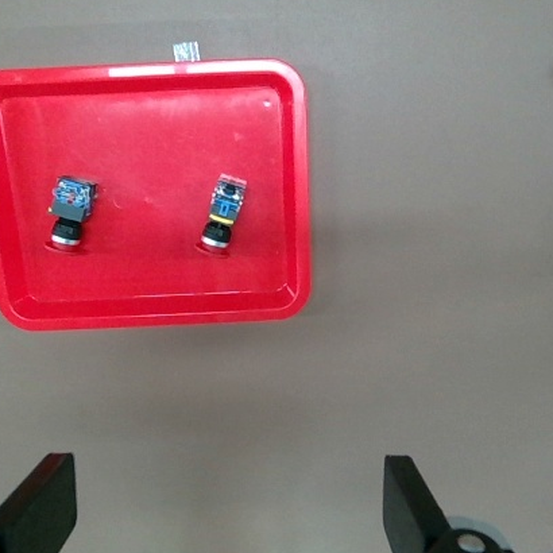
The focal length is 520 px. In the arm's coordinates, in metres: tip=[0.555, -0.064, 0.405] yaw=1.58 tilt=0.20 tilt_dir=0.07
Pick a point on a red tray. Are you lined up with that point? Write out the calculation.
Red tray: pixel (138, 318)
Going straight down, the gripper lands at: (249, 216)
Offset right in the image ≈ -0.120 m
Offset up in the image ≈ -0.103 m
Image right, in the arm's axes = (cos(yaw), sin(yaw)) = (cos(1.58), sin(1.58)) = (-0.009, 1.000)
Image up, in the arm's axes = (-sin(yaw), cos(yaw)) = (-1.000, -0.009)
Move = offset right × image right + offset up × image up = -0.120 × (-0.009, 1.000) + (-0.103) × (-1.000, -0.009) = (0.104, -0.119) m
Target = tip + move = (0.555, -0.064) + (0.104, -0.119) = (0.659, -0.183) m
Distance to move = √(0.104² + (-0.119)²) = 0.158 m
Lined up (within 0.02 m)? 0.158 ≥ 0.02, so no
